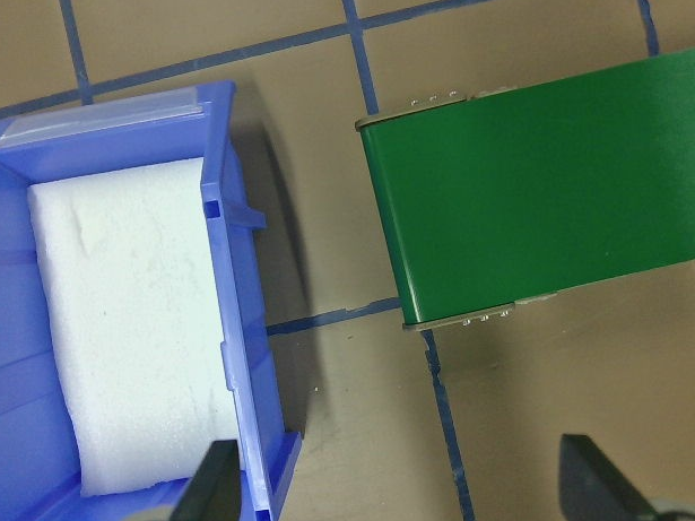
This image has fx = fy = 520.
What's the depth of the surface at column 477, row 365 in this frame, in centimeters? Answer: 44.6 centimeters or so.
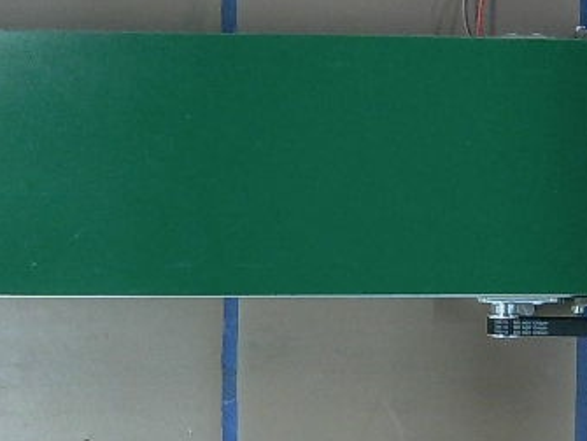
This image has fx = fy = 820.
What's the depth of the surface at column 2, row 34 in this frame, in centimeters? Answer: 47.4 centimeters or so.
